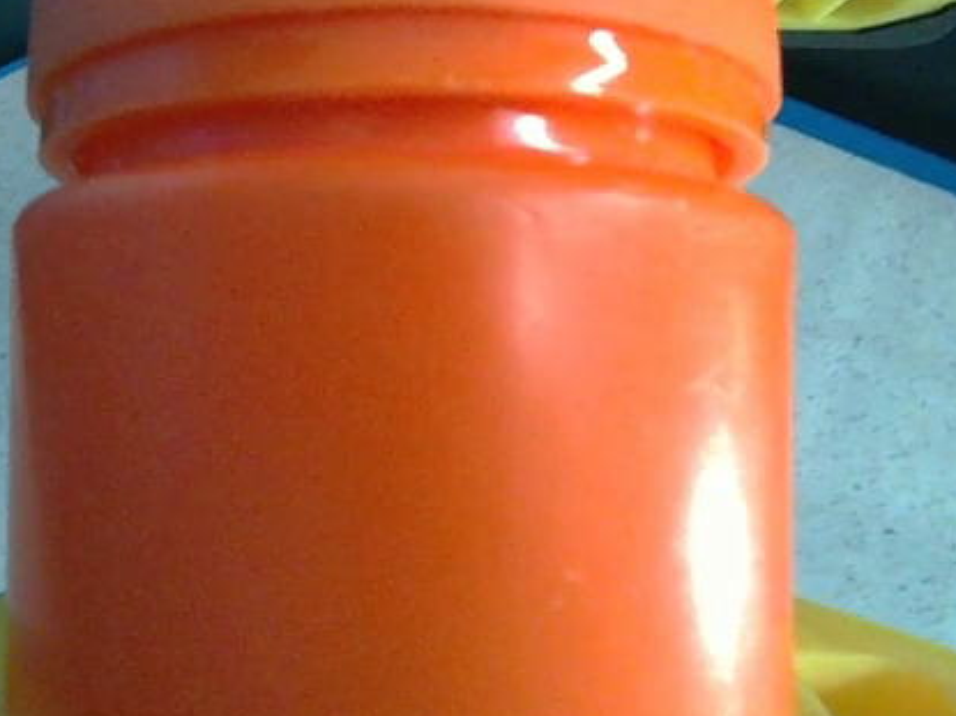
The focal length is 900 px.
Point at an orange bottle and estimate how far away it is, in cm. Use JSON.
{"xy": [401, 526], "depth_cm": 4.6}
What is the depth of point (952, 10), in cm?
13.3
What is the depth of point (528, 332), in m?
0.05
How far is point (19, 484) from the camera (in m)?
0.06
